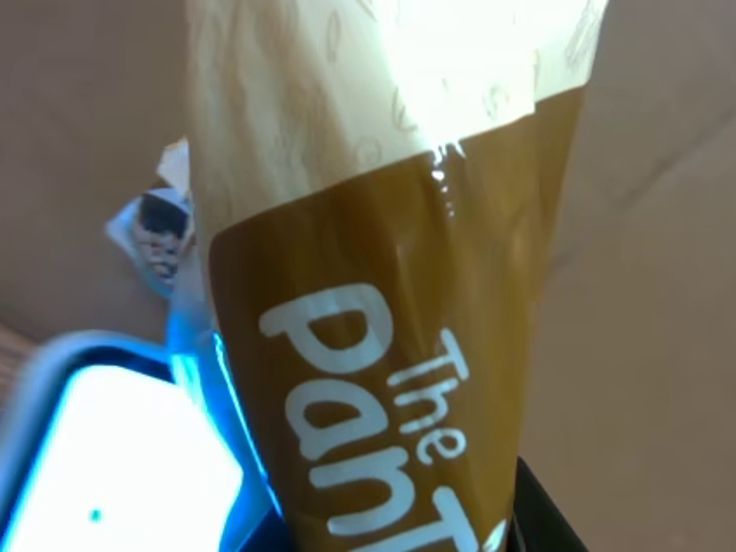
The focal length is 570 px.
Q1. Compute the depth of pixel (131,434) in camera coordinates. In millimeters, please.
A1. The camera is 182 millimeters from pixel (131,434).

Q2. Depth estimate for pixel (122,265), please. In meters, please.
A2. Estimated at 0.267 meters.

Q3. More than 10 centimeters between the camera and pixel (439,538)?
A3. no

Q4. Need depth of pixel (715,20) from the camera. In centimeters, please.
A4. Maybe 18.6 centimeters.

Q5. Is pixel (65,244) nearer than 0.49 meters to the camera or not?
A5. yes

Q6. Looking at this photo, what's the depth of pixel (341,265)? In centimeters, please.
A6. 5.7 centimeters from the camera.

